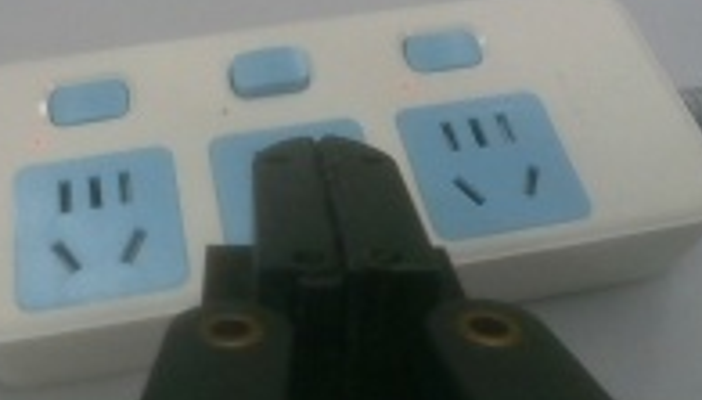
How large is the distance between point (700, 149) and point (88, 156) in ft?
0.44

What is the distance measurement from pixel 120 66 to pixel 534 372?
0.456ft

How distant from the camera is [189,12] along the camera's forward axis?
0.753 feet

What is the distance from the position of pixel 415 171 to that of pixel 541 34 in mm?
53

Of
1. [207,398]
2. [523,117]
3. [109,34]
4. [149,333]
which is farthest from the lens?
[109,34]

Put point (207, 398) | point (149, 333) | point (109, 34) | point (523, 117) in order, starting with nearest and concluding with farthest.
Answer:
point (207, 398)
point (149, 333)
point (523, 117)
point (109, 34)

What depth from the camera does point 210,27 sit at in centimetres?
22.8

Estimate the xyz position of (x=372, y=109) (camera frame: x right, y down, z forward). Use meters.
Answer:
(0.004, -0.021, 0.179)

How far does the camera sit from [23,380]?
0.16 m

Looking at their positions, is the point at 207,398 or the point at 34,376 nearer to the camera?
the point at 207,398

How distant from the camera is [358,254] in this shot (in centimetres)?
8.2

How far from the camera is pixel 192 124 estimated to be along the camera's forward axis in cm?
17.2

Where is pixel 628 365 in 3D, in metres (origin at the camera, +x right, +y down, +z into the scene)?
(0.061, 0.036, 0.186)

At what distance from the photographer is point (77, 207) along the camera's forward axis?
159 mm

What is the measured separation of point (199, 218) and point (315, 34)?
0.06m

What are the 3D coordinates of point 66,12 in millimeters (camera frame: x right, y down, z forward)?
(-86, -57, 225)

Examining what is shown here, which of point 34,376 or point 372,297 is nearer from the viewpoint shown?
point 372,297

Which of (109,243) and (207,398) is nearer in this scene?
(207,398)

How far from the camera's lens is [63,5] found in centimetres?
22.6

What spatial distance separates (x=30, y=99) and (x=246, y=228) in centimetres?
6.1

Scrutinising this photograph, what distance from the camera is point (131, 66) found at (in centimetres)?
18.0

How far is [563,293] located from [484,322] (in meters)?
0.12

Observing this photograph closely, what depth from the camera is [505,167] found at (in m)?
0.17
